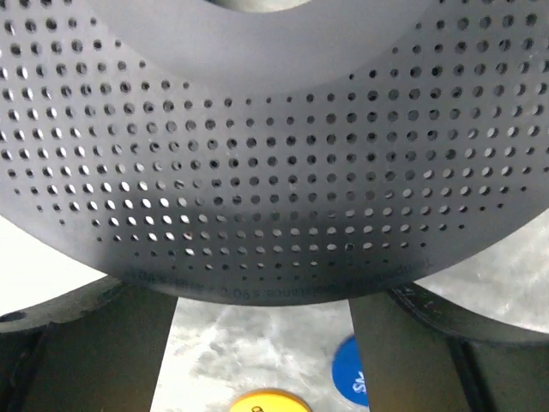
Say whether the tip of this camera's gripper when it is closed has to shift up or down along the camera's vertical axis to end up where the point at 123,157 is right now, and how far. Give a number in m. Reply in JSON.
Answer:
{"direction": "up", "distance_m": 0.030}

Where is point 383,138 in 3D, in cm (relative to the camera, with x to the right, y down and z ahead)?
(2.4, -1.5, 8.2)

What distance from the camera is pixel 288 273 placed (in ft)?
0.32

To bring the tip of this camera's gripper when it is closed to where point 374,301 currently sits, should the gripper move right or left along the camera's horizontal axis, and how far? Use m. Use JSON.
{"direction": "right", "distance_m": 0.033}

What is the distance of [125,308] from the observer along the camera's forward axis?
0.313ft

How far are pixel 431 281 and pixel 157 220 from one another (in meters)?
0.13

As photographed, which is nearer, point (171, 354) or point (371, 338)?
point (371, 338)

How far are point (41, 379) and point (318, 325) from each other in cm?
13.8

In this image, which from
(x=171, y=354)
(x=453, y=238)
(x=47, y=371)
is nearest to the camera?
(x=47, y=371)

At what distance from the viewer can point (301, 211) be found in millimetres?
89

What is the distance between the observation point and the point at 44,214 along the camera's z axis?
0.09 meters

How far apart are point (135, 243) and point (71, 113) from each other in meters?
0.03

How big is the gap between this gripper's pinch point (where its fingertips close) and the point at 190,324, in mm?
66

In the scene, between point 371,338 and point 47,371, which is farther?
point 371,338

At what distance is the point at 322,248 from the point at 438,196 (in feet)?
0.10

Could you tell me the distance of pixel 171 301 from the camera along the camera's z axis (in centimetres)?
13.5

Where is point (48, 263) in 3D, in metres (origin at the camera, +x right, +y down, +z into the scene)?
(-0.108, 0.028, 0.177)

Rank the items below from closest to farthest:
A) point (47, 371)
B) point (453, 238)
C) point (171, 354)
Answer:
point (47, 371), point (453, 238), point (171, 354)

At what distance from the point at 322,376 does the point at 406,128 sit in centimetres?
15.5

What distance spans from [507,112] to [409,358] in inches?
2.24

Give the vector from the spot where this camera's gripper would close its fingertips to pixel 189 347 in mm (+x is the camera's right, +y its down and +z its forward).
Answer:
(-39, 54, 40)

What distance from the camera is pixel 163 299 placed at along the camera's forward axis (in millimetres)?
126

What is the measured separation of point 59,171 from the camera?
0.287 feet

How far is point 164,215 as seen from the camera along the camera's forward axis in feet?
0.30

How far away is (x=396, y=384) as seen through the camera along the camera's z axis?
86 mm

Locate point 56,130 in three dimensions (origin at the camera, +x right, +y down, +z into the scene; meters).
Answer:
(-0.051, -0.018, 0.086)

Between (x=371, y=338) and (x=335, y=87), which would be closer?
(x=335, y=87)
